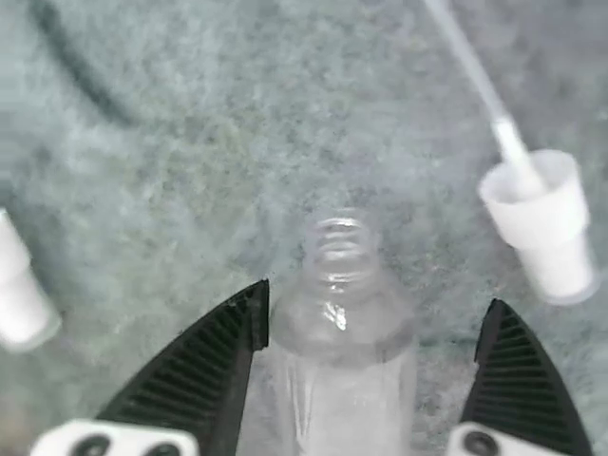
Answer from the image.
**Question:** Depth estimate for the spot at (379, 33), please. I need it in centimetres. Answer in a sentence.
**Answer:** The spot at (379, 33) has a depth from the camera of 11.5 centimeters.

**Question:** Where along the depth axis is the spot at (313, 253), counting from the camera? I need it in centimetres. Answer in a sentence.
**Answer:** The spot at (313, 253) has a depth from the camera of 14.0 centimeters.

**Question:** How far from the camera would you say the uncapped bottle at (340, 318) is? I need it in centimetres. Answer in a sentence.
**Answer:** In camera coordinates, the uncapped bottle at (340, 318) has a depth of 14.1 centimeters.

**Question:** Need the closer of the spot at (21, 371) and the spot at (288, 53) to the camera. Answer in a sentence.
**Answer:** Between the spot at (21, 371) and the spot at (288, 53), the one closer to the camera is the spot at (288, 53).

